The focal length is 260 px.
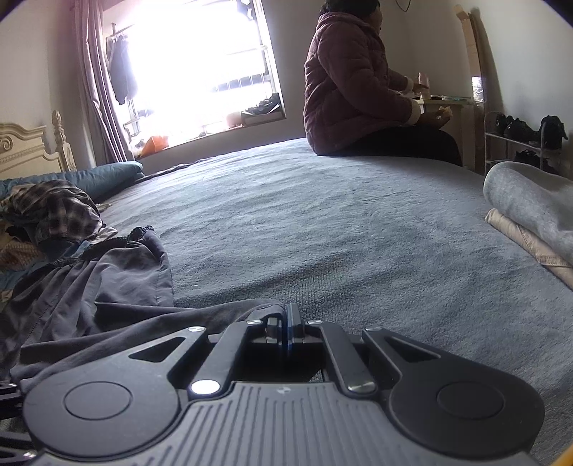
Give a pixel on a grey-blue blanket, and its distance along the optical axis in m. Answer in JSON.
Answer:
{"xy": [322, 222], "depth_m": 0.378}

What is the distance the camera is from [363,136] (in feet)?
2.489

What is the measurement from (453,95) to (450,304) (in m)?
1.899

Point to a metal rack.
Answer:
(514, 139)

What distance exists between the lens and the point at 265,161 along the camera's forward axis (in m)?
0.905

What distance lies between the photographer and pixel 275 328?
9.8cm

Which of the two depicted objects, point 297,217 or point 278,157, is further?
point 278,157

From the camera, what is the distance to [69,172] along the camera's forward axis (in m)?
1.078

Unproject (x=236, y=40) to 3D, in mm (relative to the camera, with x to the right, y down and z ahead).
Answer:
(-500, -2193, 2217)

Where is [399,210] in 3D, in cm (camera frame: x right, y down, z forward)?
(17.0, -5.1, 36.4)

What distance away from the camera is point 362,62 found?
2.207ft

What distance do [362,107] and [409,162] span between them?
0.242m

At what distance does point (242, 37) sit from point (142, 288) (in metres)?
2.991

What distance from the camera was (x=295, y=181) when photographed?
60.2 centimetres

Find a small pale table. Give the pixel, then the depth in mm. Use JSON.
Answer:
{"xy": [456, 123], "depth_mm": 1285}

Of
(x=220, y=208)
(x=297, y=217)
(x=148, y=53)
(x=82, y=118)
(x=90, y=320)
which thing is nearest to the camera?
(x=90, y=320)

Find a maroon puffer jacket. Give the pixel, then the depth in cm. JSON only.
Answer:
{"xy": [352, 90], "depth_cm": 69.6}

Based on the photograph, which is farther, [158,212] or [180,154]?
[180,154]

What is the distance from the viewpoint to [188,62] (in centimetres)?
225.6

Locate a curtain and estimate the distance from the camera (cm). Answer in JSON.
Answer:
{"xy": [96, 82], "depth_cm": 155.9}

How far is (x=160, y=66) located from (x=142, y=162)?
121.3 cm

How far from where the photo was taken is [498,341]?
0.137 metres

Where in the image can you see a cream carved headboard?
(32, 150)
